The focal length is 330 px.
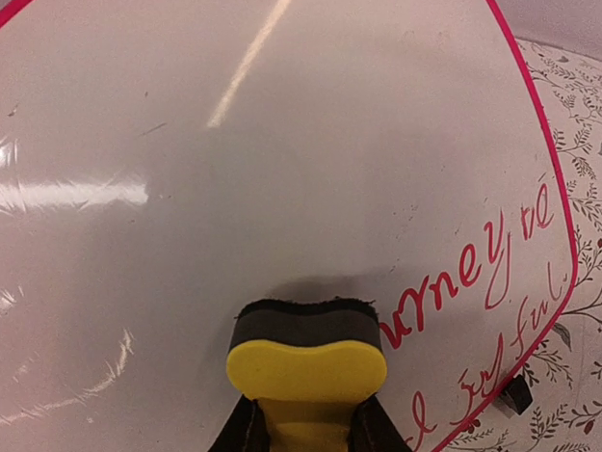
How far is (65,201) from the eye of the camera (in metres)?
0.076

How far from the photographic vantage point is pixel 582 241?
0.205 meters

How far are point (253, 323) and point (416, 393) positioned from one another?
0.338ft

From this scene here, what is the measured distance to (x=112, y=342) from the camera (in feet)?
0.288

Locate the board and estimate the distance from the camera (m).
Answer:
(235, 169), 0.090 m

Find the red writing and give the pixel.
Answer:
(477,275)

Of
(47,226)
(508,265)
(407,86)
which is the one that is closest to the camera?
(47,226)

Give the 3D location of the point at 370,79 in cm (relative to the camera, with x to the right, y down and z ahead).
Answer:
(2.3, -4.8, 9.9)

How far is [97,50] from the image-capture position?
0.071 m

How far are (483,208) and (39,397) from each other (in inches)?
7.39

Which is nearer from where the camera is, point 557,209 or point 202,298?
point 202,298

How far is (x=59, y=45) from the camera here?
0.067 m

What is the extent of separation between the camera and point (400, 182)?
108 mm

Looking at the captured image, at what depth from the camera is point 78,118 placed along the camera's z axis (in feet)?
0.242

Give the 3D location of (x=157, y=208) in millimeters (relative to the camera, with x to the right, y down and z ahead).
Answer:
(-40, -5, 85)

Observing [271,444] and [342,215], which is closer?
[271,444]

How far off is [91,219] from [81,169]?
0.047 ft

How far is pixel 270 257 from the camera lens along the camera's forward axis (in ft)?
0.325

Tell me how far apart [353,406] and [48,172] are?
0.104m
